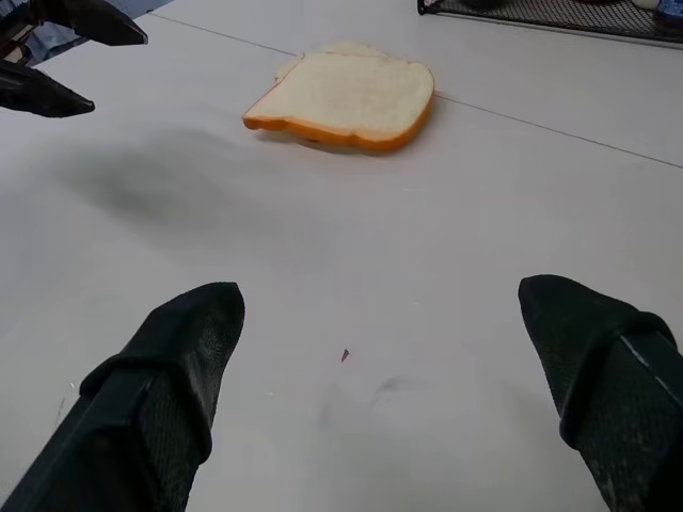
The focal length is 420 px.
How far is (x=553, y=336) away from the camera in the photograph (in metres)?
0.083

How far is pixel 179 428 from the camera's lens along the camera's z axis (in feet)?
0.224

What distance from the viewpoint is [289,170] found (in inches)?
12.70

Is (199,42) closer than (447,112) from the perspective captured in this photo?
No

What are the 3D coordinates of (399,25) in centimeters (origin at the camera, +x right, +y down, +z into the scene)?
(6.7, -25.8, 46.6)

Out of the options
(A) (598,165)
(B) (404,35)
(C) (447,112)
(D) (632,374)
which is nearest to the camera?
(D) (632,374)

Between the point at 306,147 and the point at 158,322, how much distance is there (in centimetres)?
28.1

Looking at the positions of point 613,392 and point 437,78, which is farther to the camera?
point 437,78

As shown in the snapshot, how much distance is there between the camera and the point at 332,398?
198 millimetres

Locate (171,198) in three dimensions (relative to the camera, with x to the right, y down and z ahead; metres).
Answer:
(-0.129, -0.044, 0.322)

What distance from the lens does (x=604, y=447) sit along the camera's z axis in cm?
6.9

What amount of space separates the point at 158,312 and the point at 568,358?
7.7 cm

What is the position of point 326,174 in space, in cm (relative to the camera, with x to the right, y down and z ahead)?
(-0.9, -6.0, 31.2)

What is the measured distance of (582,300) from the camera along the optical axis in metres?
0.081

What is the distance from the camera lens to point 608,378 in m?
0.068

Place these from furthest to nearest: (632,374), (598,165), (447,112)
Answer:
(447,112) > (598,165) > (632,374)

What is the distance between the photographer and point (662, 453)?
5.8 cm

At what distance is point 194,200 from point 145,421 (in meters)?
0.277

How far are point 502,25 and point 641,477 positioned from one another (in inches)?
18.53

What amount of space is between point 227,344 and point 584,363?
70 mm

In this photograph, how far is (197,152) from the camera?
36.1 cm

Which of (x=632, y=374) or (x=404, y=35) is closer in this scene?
(x=632, y=374)

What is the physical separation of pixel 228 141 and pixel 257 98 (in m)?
0.072
